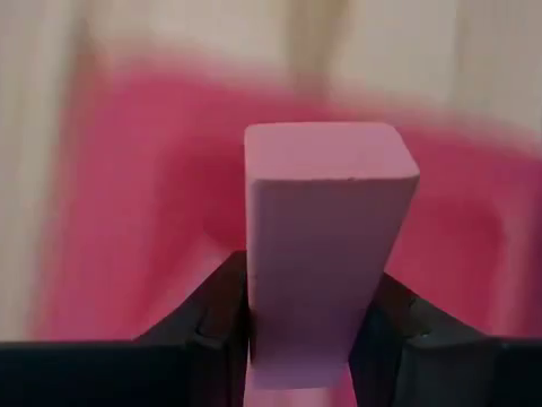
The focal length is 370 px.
1. Give me the range from the camera to the pink block located at (x=328, y=227).
5.9 centimetres
2. What depth would a depth sensor at the camera report for the red tray located at (x=146, y=227)?
15.6 centimetres
3. From the surface at (x=22, y=197), how far is the pink block located at (x=328, y=227)?
14.6 centimetres
4. Which one's further back, the surface at (x=455, y=199) or the surface at (x=22, y=197)?
the surface at (x=455, y=199)
5. How much further from the camera does the surface at (x=422, y=26) appear to be than the surface at (x=7, y=213)?
2.3 centimetres
6. Length of the straight line joining the surface at (x=419, y=143) and the red tray located at (x=146, y=227)?
12.8 centimetres
7. Is the surface at (x=419, y=143) nearer than 31 centimetres to the camera or not? (yes/no)
yes
